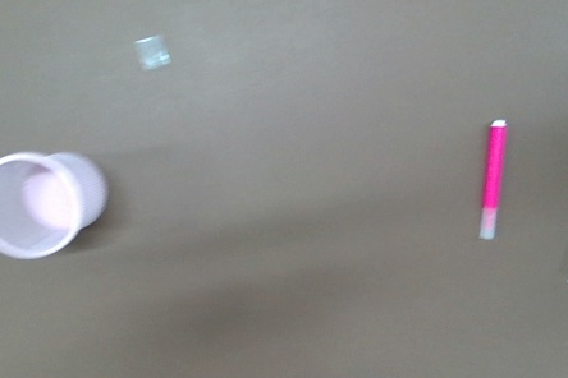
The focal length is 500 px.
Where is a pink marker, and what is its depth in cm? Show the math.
Location: (494, 178)
Edges: (486, 239), (499, 120)
Apparent size = √((499 − 486)² + (239 − 120)²) = 120 px
Real size ≈ 13.5 cm
Depth = focal length × real size ÷ apparent size = 500 × 13.5 ÷ 120 = 56.2 cm
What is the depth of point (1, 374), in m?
0.547
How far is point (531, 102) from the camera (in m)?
0.542
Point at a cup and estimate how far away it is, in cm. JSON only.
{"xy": [32, 203], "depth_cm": 50.9}
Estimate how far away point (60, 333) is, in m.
0.544
